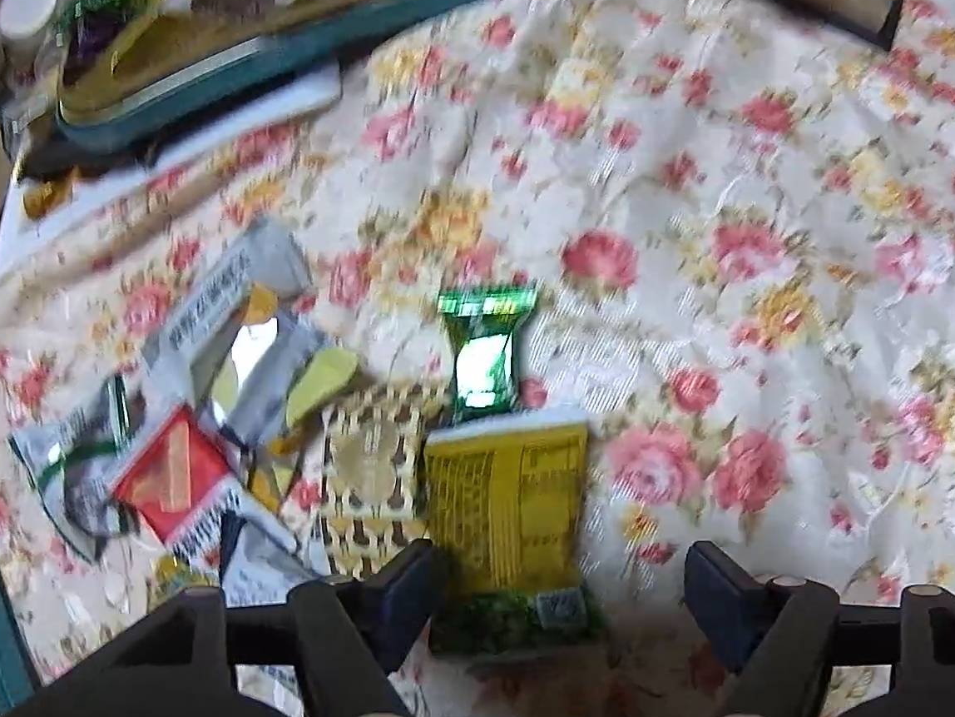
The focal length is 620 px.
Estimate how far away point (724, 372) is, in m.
0.204
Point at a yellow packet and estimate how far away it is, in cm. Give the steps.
Location: (502, 480)
Edges: (501, 417), (517, 651)
Size in pixels = √((517 − 501)² + (651 − 417)²) = 235 px
True size ≈ 6.9 cm
Depth = focal length × true size / size in pixels = 620 × 6.9 / 235 = 18.2 cm
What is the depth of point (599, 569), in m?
0.188
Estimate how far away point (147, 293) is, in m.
0.228
